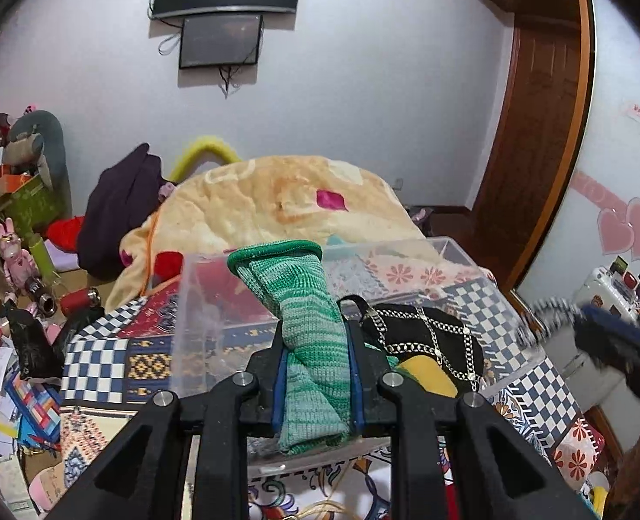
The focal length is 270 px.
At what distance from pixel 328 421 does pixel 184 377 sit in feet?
0.293

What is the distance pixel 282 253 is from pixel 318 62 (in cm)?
147.5

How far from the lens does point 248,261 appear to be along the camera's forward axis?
4.97 inches

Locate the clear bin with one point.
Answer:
(450, 250)

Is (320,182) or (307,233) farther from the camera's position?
(320,182)

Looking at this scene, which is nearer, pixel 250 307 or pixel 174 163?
pixel 250 307

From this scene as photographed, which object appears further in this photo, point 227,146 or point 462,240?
point 462,240

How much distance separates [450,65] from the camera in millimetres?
1315

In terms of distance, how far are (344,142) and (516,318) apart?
1.469 meters

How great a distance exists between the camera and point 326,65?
3.838ft

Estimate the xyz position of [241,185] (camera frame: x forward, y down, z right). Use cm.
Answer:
(67.4, -19.9, -21.1)

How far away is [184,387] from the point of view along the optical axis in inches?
4.55

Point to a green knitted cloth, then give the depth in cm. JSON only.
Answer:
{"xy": [314, 350], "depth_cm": 9.1}

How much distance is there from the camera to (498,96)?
4.985 ft

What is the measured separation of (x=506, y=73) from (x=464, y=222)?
56.06 inches

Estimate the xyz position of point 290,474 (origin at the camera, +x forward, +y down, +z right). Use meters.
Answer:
(0.139, 0.148, -0.021)

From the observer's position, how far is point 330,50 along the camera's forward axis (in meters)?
1.117

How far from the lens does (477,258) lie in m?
1.672

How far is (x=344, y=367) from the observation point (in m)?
0.087
